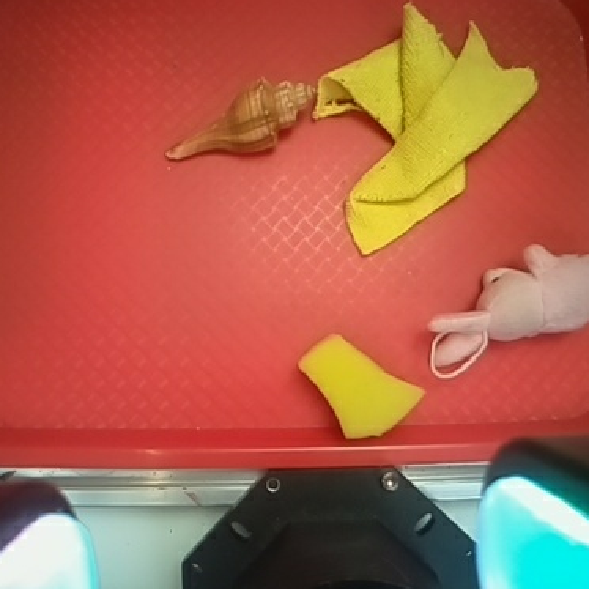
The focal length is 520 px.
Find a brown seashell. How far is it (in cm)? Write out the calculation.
Pixel: (244, 120)
Edge pixels: (229, 105), (263, 150)
Span in the image = sqrt((263 - 229)**2 + (150 - 105)**2) = 56 px
Real span ~ 2.9 cm
Depth = focal length * real span / span in the image = 520 * 2.9 / 56 = 26.9 cm
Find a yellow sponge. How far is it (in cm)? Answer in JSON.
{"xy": [359, 389], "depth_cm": 26.1}
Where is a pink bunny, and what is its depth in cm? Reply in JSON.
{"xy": [529, 304], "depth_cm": 26.6}
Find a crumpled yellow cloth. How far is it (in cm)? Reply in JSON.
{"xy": [429, 120], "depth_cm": 27.5}
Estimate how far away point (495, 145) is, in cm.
29.5
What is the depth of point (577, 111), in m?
0.300
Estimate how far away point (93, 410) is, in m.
0.270
